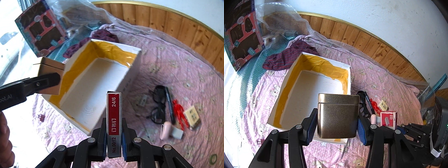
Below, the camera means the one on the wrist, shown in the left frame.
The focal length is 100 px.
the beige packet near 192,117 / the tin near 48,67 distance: 418 mm
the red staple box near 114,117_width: 15 mm
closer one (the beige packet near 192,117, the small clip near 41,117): the beige packet
